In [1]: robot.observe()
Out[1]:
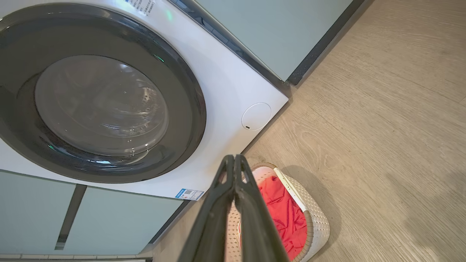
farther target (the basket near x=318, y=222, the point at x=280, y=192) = point at x=280, y=192
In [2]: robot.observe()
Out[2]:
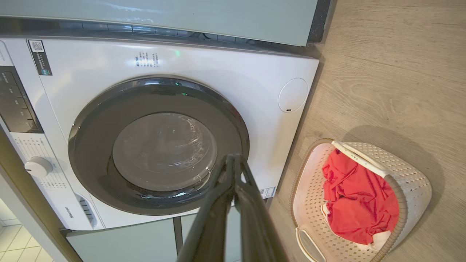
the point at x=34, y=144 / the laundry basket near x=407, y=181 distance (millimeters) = 803
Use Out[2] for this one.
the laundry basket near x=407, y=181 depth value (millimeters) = 282
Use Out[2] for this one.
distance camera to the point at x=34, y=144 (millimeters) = 429
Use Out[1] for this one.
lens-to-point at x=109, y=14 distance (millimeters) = 334
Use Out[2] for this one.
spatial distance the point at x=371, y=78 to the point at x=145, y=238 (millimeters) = 942
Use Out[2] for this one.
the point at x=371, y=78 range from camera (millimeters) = 434
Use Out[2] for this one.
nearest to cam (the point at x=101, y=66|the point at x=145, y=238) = point at x=101, y=66
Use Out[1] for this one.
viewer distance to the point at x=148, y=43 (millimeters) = 374
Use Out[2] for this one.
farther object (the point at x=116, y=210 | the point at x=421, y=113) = point at x=116, y=210
